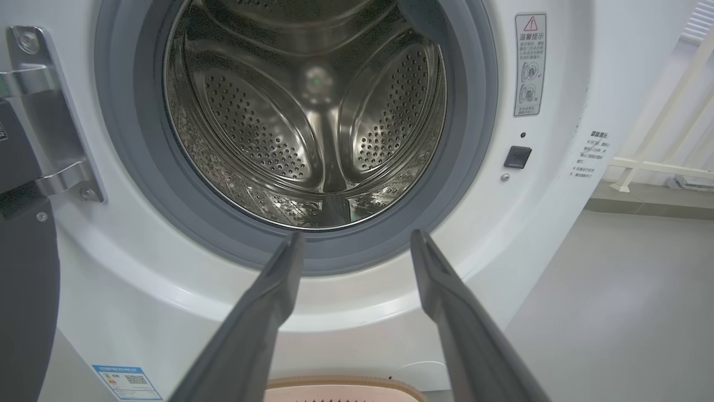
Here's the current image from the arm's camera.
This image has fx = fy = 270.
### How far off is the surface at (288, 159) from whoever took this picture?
0.597 m

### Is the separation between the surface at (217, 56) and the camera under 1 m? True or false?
true

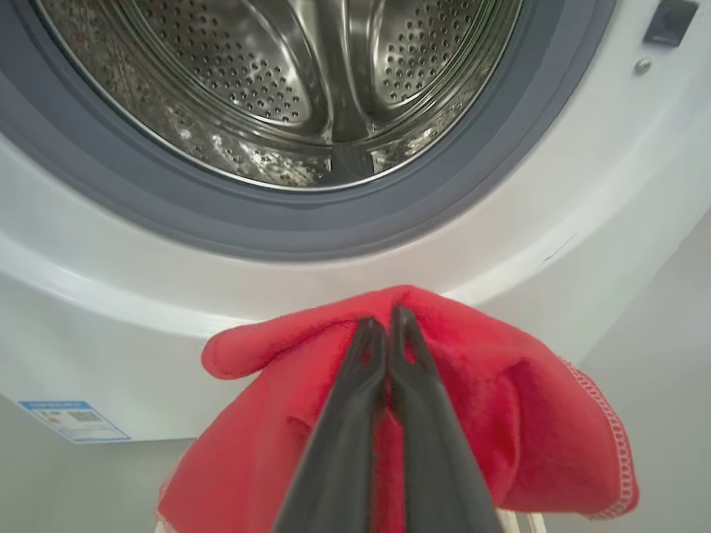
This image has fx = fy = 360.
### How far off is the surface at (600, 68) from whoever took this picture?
0.174 m

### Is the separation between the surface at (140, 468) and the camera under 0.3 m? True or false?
false

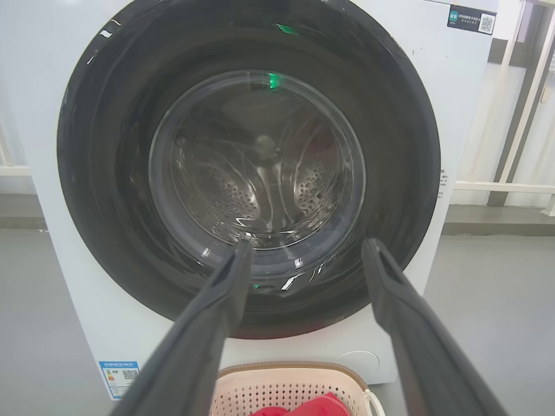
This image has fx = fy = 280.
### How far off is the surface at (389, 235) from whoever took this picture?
0.387 m

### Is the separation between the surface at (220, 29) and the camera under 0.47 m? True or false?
true

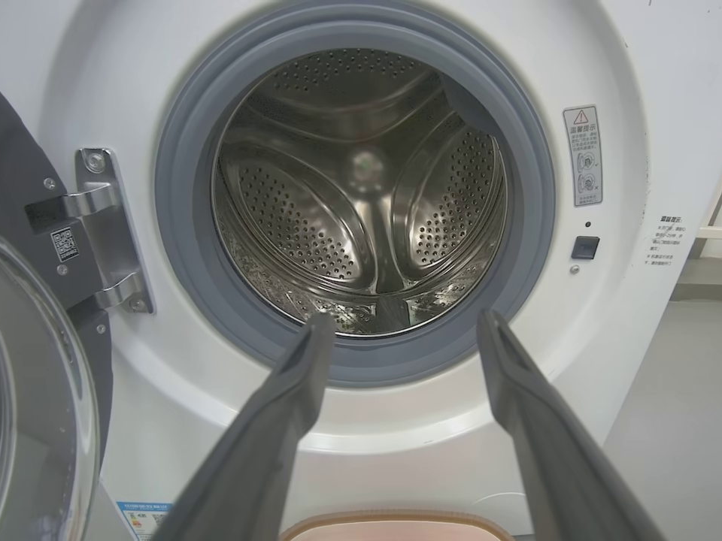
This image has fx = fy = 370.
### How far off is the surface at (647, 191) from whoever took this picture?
0.263 m

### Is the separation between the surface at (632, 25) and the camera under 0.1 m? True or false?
false

